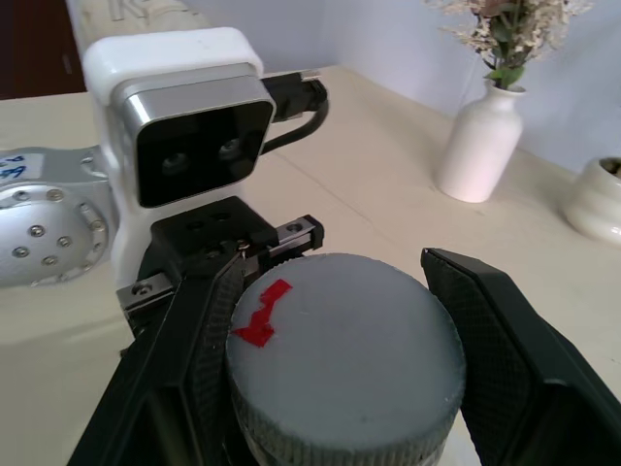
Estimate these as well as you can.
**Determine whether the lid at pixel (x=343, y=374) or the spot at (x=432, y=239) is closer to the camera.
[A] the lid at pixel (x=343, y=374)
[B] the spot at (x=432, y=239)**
[A] the lid at pixel (x=343, y=374)

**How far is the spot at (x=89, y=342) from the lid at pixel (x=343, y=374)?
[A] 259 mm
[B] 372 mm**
[A] 259 mm

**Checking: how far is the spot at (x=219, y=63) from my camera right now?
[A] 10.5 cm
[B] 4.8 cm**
[A] 10.5 cm

